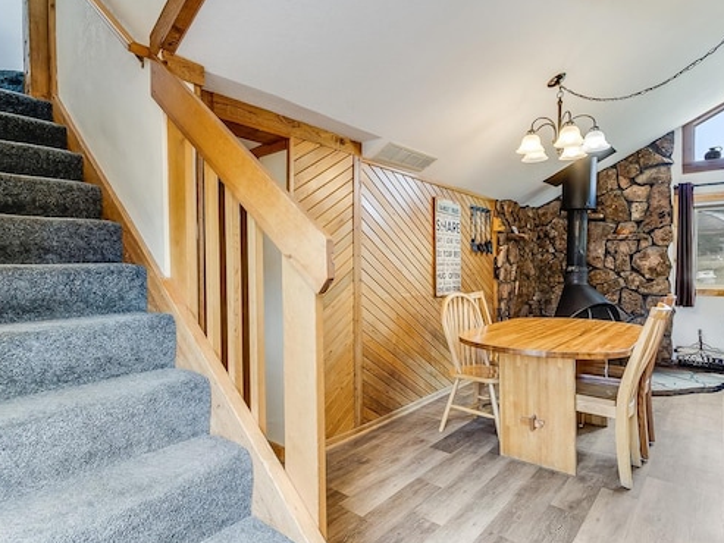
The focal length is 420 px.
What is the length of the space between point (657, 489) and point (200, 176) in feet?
9.24

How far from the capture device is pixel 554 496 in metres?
2.23

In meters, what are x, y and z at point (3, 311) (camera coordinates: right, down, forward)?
(-1.24, 0.14, 1.36)

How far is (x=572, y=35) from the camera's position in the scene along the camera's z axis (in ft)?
9.16

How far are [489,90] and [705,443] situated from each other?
277 cm

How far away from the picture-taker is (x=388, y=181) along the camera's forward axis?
11.1ft

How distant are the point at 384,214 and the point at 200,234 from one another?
1.73 m

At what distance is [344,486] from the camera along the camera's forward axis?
2.27 metres

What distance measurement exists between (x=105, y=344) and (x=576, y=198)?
15.5ft

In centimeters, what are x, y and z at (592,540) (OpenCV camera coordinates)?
(97, 115, 188)

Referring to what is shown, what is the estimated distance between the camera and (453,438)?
2.95 m

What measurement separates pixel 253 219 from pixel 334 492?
1613 millimetres

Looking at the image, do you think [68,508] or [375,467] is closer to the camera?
[68,508]

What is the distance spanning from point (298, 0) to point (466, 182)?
9.32 feet

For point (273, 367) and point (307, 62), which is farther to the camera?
point (273, 367)

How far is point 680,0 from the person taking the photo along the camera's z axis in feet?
9.13

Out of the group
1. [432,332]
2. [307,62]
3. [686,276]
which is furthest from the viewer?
[686,276]

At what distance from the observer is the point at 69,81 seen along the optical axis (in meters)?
2.35

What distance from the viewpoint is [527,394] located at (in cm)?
261

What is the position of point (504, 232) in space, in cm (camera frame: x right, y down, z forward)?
(172, -48, 522)

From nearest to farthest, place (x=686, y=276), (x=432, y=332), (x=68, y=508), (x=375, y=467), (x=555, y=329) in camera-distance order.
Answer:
1. (x=68, y=508)
2. (x=375, y=467)
3. (x=555, y=329)
4. (x=432, y=332)
5. (x=686, y=276)

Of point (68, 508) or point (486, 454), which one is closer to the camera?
point (68, 508)

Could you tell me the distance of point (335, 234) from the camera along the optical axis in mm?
2861
